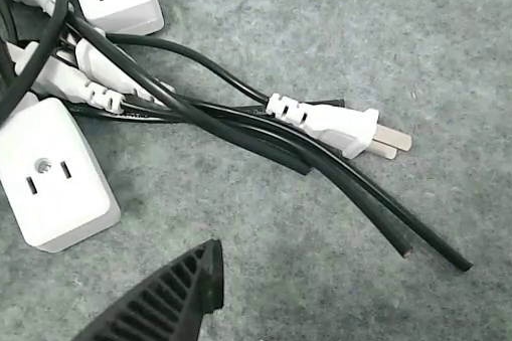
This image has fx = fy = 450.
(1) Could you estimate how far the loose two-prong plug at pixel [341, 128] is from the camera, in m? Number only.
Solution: 0.166
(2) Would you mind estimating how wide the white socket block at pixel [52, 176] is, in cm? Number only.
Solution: 3.1
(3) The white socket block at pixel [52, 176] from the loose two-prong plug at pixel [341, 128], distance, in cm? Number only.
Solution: 10.2
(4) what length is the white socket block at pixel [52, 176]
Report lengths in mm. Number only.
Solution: 51
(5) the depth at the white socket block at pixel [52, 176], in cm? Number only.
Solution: 15.3
